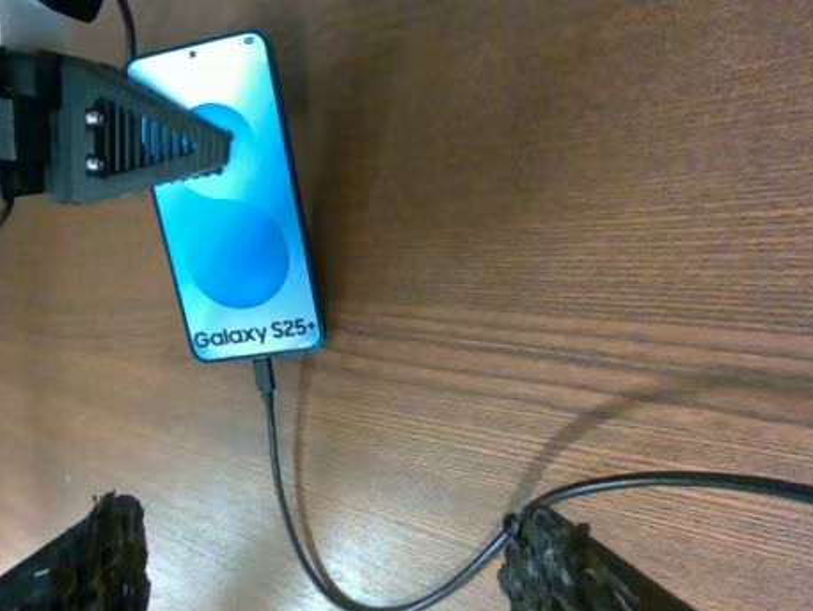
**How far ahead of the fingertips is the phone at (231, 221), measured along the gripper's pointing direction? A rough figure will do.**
Roughly 8 in

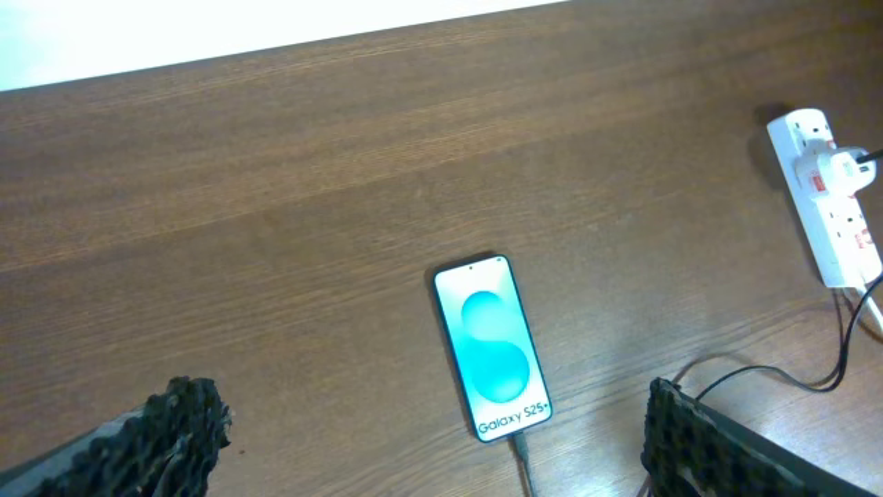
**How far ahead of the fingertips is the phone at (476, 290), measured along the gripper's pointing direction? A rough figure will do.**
Roughly 11 in

